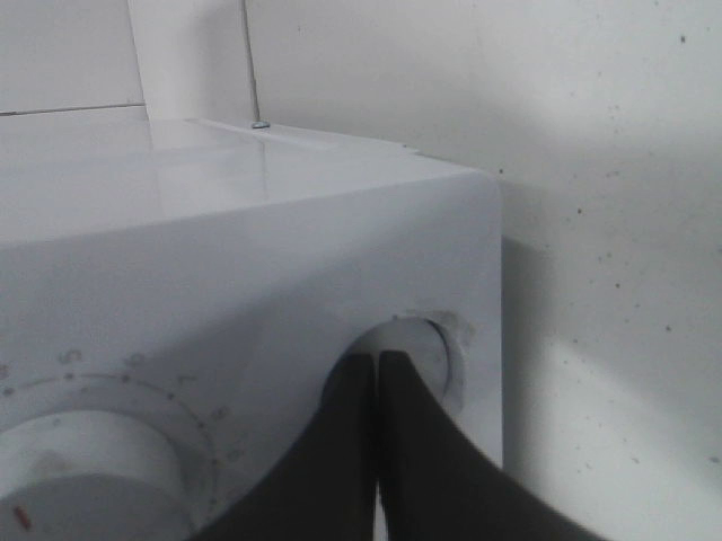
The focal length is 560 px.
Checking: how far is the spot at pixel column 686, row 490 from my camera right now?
Approximately 110 millimeters.
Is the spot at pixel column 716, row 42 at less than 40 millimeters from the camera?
No.
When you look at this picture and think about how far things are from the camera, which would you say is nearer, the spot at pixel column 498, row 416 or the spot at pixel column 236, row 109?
The spot at pixel column 498, row 416.
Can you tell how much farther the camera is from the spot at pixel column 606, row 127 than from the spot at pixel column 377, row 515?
Approximately 53 millimeters.
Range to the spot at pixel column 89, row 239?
Approximately 89 millimeters.
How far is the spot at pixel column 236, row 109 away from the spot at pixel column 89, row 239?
Approximately 303 millimeters.
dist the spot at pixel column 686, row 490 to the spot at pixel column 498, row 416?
Approximately 40 millimeters.
